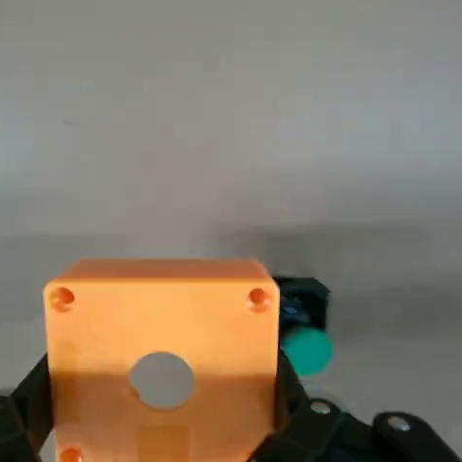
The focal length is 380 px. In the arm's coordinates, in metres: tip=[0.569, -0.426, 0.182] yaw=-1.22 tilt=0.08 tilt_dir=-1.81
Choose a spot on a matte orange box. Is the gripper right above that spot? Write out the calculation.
Matte orange box: pixel (164, 332)
Where the gripper would land: (169, 357)
Error right in the image ~ -0.001 m
Error up in the image ~ 0.025 m
Image right, in the arm's axes = (cos(yaw), sin(yaw)) = (cos(-1.22), sin(-1.22)) = (0.344, -0.939)
Image up, in the arm's axes = (-sin(yaw), cos(yaw)) = (0.939, 0.344)
Move = error right * image right + error up * image up = -0.001 * (0.344, -0.939) + 0.025 * (0.939, 0.344) = (0.023, 0.010) m
Target = tip + move = (0.569, -0.426) + (0.023, 0.010) = (0.592, -0.416) m
Distance to move = sqrt(0.023**2 + 0.010**2) = 0.025 m
Lined up (within 0.02 m)? 0.025 >= 0.02, so no
